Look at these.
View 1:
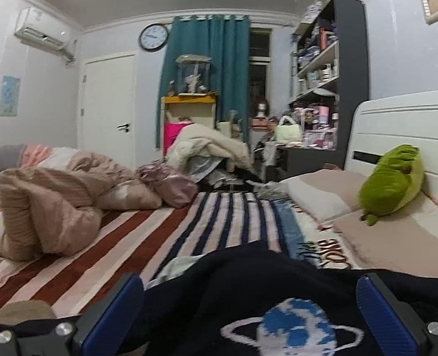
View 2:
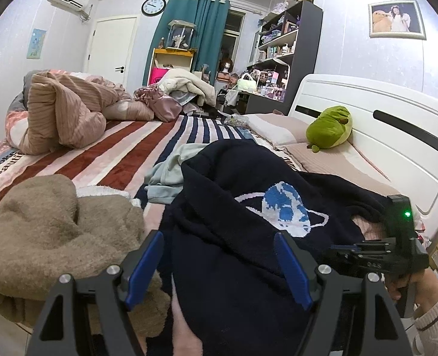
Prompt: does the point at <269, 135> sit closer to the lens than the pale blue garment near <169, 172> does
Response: No

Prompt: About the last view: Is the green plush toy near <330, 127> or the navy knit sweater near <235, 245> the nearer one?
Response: The navy knit sweater

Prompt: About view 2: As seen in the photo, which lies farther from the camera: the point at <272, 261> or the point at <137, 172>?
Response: The point at <137, 172>

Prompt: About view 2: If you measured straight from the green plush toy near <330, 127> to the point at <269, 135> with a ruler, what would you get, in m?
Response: Around 0.39 m

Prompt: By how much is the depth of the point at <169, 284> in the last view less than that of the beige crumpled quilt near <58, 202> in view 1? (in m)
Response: 0.44 m

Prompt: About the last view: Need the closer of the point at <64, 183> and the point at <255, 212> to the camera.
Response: The point at <64, 183>

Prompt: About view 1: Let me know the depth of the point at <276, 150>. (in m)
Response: Around 1.93 m

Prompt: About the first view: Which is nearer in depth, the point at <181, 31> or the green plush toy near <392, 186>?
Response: The green plush toy near <392, 186>

